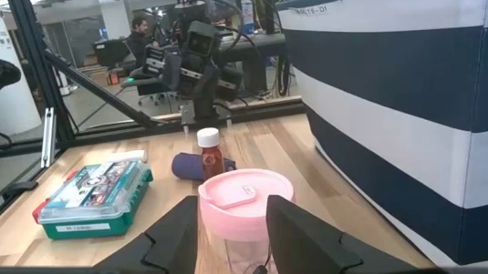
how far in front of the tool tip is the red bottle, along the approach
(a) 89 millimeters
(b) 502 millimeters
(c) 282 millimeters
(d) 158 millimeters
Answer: (c) 282 millimeters
